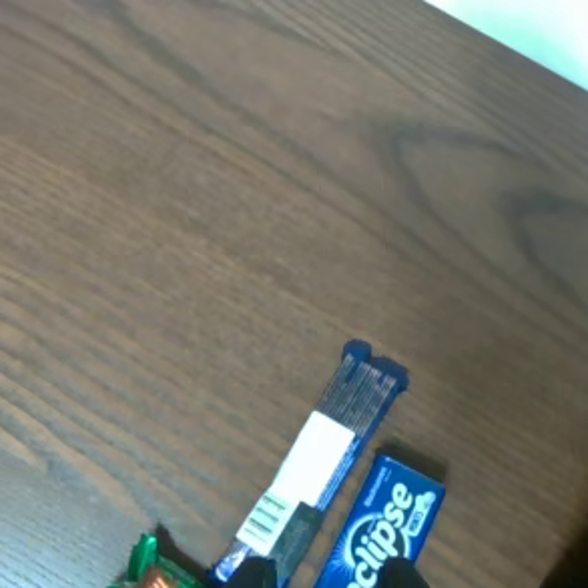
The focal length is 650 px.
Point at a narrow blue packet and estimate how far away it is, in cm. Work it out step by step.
Position in the image: (400, 498)
Opposite edges: (344, 526), (415, 561)
Apparent size = √((415 - 344)² + (561 - 526)²) = 79 px
Actual size ≈ 3.8 cm
Depth = focal length · actual size / apparent size = 650 · 3.8 / 79 = 31.3 cm
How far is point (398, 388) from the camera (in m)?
0.342
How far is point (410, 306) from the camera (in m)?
0.362
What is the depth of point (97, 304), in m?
0.340
